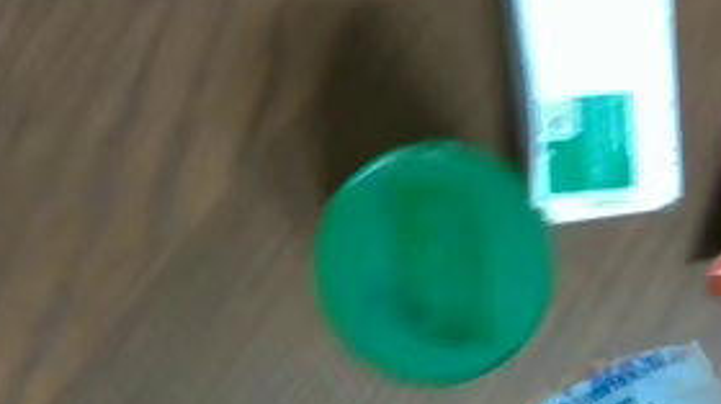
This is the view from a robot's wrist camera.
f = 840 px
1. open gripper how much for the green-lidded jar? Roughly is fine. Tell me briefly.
Somewhere near 6 cm.
